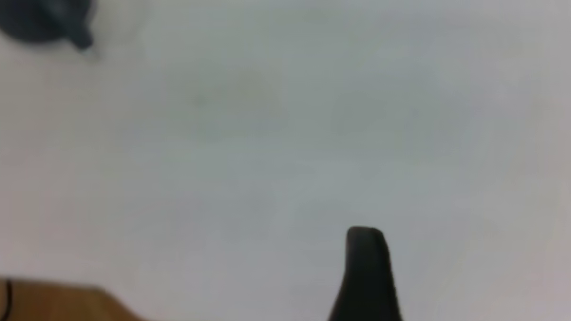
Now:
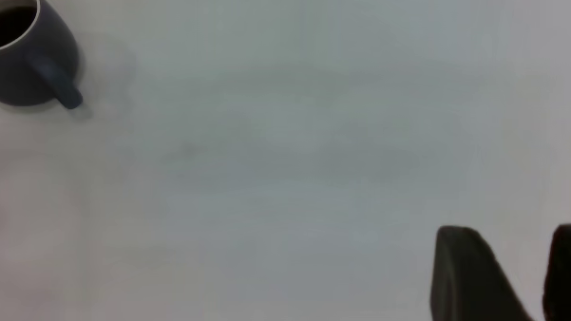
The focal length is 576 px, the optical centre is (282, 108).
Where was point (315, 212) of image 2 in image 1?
[325, 174]
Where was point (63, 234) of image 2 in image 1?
[67, 177]
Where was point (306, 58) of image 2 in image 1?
[327, 13]
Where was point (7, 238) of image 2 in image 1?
[10, 177]
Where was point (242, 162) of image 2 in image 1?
[253, 118]
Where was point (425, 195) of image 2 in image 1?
[439, 165]
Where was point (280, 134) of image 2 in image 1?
[294, 91]
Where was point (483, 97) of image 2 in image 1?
[509, 67]
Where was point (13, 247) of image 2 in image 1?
[17, 186]
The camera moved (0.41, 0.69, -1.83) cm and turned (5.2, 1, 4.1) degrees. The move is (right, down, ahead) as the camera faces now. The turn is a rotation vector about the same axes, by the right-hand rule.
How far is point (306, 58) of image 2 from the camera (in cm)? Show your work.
Match in image 1: (327, 13)
Lens distortion: small
Corrected for the turn = (327, 13) rotated by (-5.2, -1, -4.1) degrees = (311, 64)
Parallax in y = 64 - 58 = 6 px, too small to triangulate
Estimated depth ≈ 56.3 cm
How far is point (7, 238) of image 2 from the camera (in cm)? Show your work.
Match in image 1: (10, 177)
Lens distortion: small
Corrected for the turn = (10, 177) rotated by (-5.2, -1, -4.1) degrees = (1, 252)
Parallax in y = 252 - 238 = 14 px
Pixels from centre = 252 - 108 = 144 px
Depth = (focal length × move down - pixels from centre × move ahead) / parallax = (576 × 0.69 - 144 × (-1.83)) / 14 = (397.44 - (-263.52)) / 14 = 660.96 / 14 = 47.2 cm
